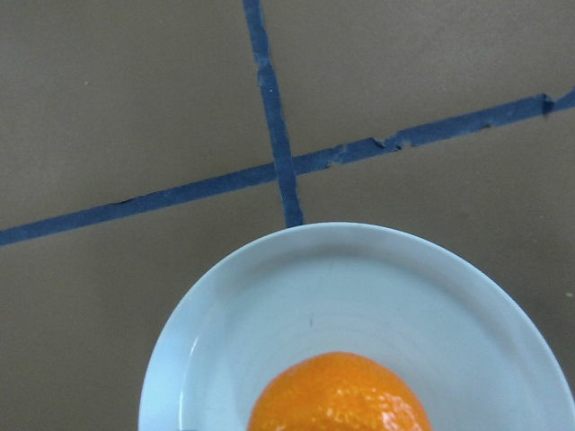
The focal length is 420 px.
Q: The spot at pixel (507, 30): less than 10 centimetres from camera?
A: No
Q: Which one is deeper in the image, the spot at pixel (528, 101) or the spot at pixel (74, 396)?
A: The spot at pixel (74, 396)
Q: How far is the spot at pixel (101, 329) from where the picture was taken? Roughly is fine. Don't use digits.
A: Twenty-four centimetres
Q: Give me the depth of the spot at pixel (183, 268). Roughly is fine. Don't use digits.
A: Twenty-three centimetres
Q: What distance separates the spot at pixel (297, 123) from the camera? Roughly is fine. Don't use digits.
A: Twenty-three centimetres
